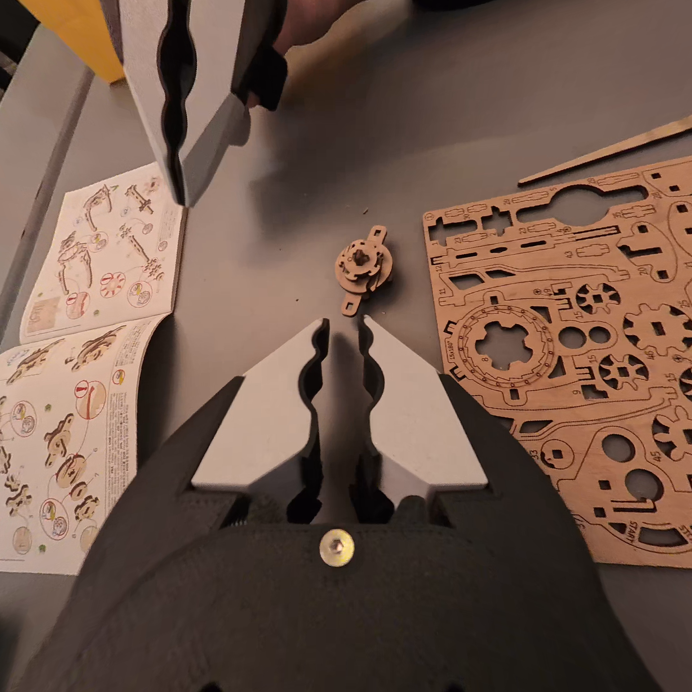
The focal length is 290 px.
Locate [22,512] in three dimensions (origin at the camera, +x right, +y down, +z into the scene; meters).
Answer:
(-0.189, 0.097, 0.169)

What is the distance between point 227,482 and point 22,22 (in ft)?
3.124

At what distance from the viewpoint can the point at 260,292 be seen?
182 millimetres

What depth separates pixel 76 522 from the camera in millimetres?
160

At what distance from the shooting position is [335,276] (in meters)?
0.171

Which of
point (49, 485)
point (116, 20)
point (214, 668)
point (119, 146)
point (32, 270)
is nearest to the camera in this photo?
point (214, 668)

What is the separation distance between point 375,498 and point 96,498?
153 millimetres

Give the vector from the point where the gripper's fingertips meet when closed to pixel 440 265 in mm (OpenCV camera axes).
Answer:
(51, -28, 0)

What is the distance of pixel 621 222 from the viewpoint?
0.135m

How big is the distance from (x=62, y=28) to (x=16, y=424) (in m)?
0.367

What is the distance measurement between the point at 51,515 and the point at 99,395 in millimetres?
71

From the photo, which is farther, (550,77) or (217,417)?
(550,77)

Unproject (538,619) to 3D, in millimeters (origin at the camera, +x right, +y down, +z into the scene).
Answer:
(28, 40, 42)

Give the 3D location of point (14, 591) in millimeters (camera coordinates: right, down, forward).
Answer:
(-186, 138, 163)

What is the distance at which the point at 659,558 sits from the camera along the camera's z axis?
9.9 cm

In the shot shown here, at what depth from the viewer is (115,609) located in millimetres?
44

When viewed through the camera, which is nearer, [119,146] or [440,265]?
[440,265]

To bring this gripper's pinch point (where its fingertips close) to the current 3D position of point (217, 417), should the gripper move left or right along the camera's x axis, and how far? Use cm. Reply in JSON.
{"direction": "left", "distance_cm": 3.5}

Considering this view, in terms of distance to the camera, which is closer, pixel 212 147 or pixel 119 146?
pixel 212 147

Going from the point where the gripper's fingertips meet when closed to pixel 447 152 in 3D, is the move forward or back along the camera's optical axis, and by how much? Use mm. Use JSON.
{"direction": "forward", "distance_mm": 24}

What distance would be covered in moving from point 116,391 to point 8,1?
868 millimetres

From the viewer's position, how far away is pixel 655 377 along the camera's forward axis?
11.4 centimetres

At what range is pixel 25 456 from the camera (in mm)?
174

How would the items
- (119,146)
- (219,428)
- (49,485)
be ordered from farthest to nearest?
(119,146)
(49,485)
(219,428)

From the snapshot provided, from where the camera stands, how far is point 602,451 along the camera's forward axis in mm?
112

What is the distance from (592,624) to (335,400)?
11.4 centimetres

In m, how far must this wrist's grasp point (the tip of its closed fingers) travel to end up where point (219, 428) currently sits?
0.090
